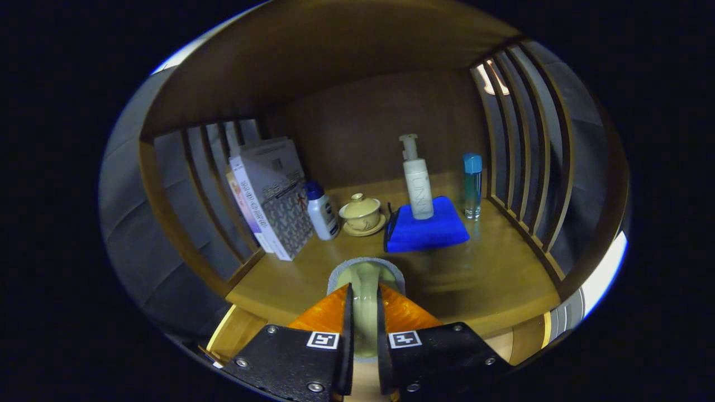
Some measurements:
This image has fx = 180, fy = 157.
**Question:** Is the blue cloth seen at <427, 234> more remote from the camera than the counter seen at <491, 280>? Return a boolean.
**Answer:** true

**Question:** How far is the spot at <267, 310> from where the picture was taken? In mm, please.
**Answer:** 214

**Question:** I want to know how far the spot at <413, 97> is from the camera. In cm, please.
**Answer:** 32.0

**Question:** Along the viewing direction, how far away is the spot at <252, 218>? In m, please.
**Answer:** 0.332

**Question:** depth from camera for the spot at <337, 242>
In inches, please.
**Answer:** 14.2

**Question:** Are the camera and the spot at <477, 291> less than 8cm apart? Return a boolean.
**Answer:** false

